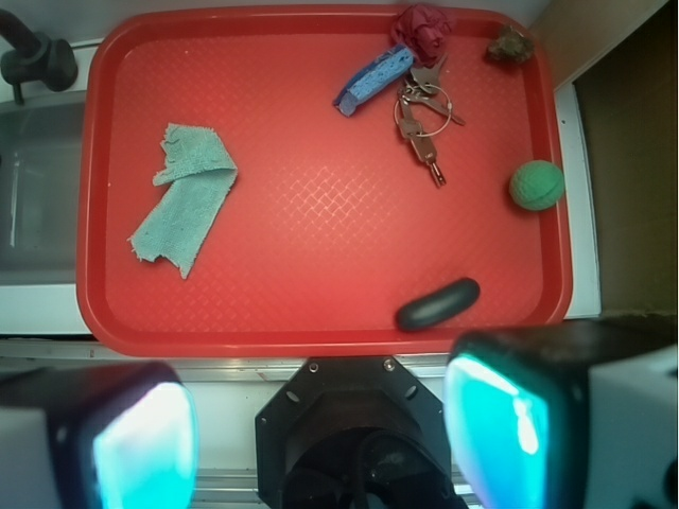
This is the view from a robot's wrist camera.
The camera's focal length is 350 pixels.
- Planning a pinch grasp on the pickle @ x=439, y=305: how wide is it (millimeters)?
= 25
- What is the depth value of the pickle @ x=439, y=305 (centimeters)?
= 28.1
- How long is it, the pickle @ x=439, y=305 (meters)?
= 0.076
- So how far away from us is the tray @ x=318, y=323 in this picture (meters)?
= 0.301
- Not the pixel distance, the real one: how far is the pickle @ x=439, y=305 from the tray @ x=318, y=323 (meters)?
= 0.101
